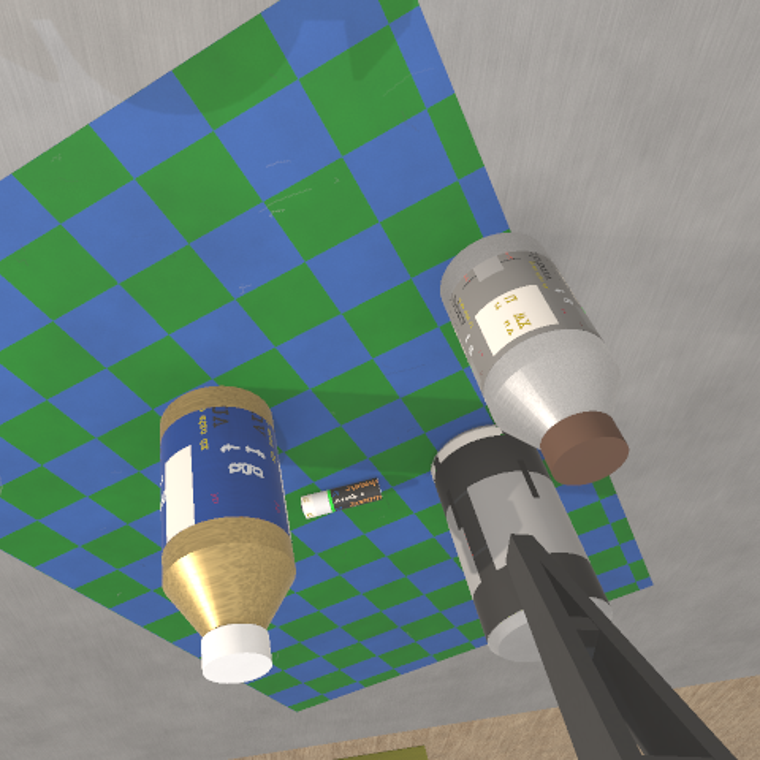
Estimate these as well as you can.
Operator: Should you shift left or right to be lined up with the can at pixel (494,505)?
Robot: The can at pixel (494,505)? right.
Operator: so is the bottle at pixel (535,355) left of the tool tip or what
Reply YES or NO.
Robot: NO
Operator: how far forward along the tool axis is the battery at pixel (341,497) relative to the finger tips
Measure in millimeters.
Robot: Roughly 310 mm ahead of the tips.
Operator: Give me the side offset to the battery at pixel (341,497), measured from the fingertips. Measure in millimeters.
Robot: Just about 42 mm to the right.
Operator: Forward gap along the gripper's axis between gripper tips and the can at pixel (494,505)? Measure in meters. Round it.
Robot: 0.26 m along the approach axis.
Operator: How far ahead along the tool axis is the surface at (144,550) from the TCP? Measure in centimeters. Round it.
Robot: 32 cm in the pointing direction.
